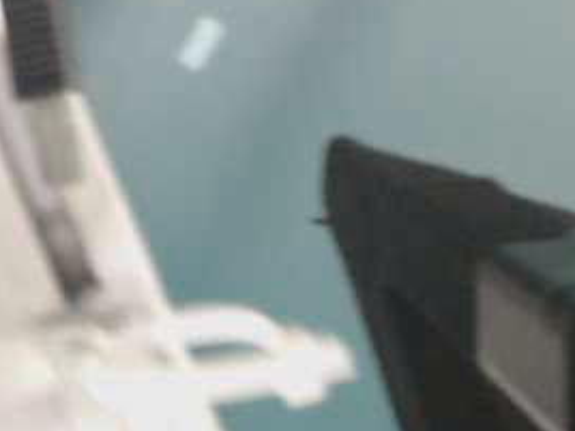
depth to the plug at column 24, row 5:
6.0 in
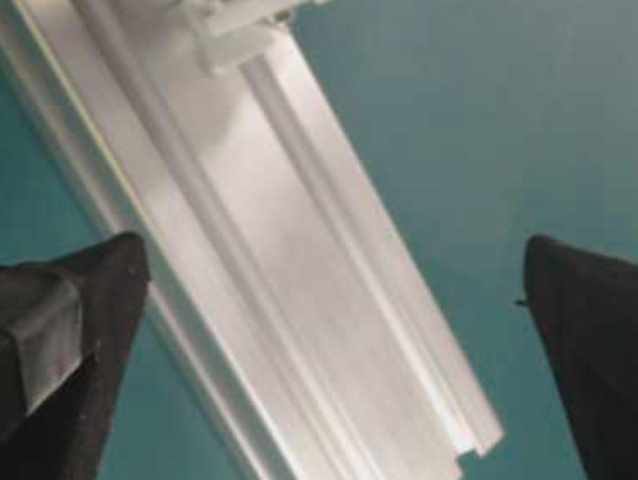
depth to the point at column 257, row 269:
10.2 in
